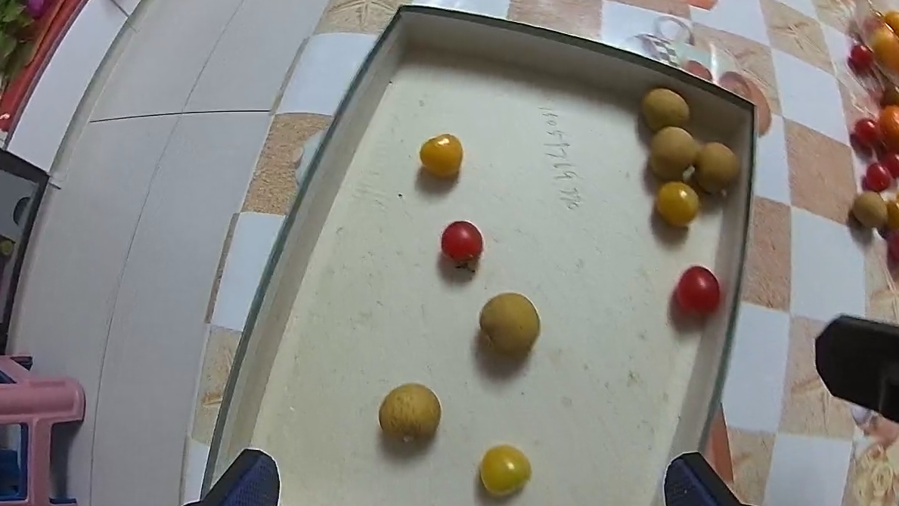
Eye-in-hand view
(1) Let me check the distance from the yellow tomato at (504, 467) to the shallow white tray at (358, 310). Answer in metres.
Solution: 0.103 m
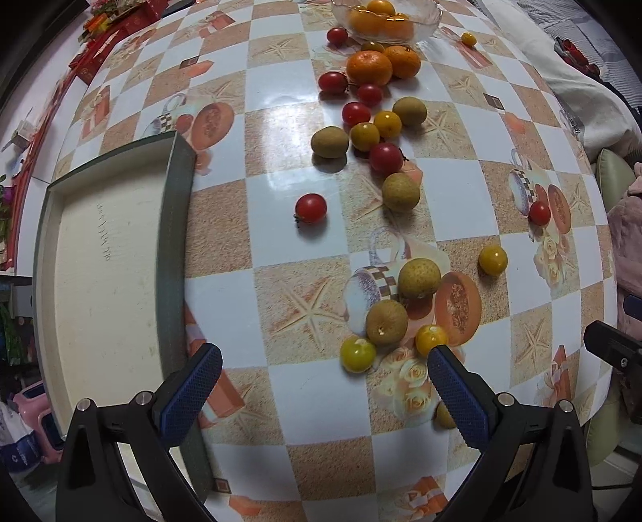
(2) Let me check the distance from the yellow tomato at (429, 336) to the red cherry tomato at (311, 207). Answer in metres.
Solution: 0.108 m
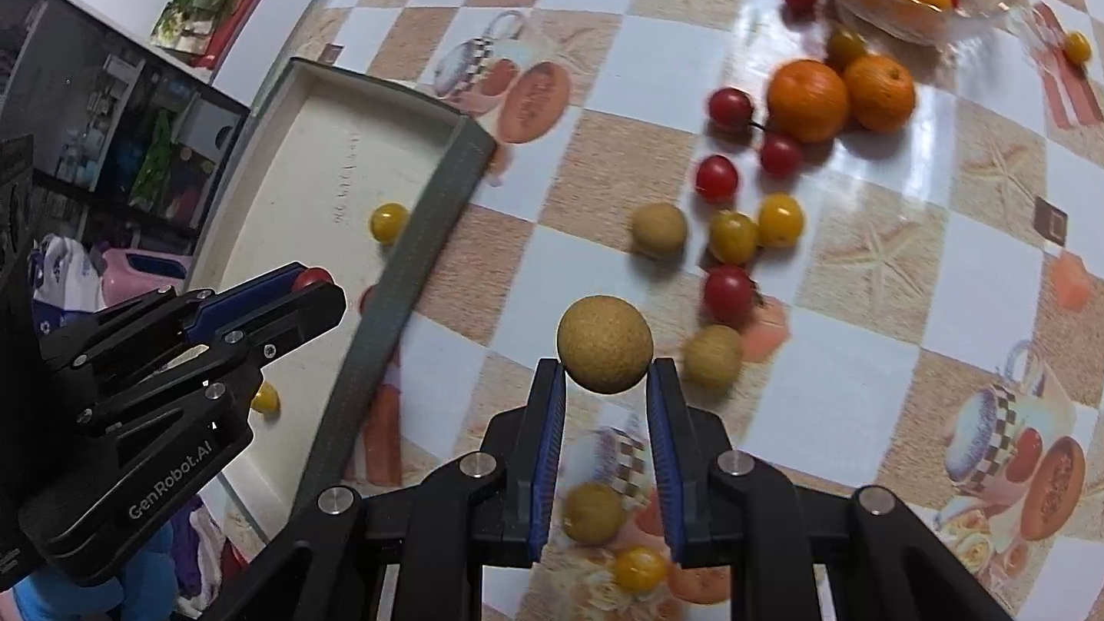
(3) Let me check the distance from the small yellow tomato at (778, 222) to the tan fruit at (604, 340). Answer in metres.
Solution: 0.105 m
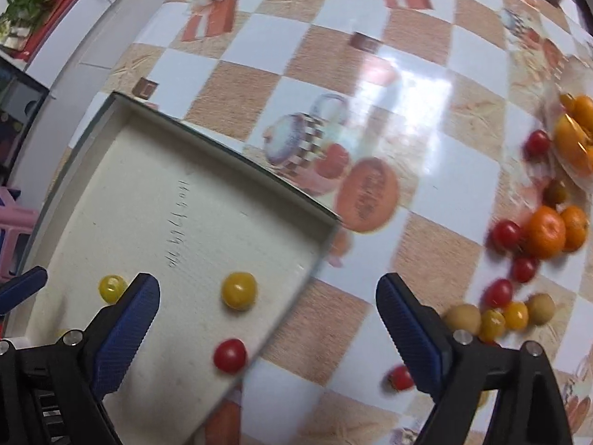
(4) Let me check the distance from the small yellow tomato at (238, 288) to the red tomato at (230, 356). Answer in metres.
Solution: 0.045 m
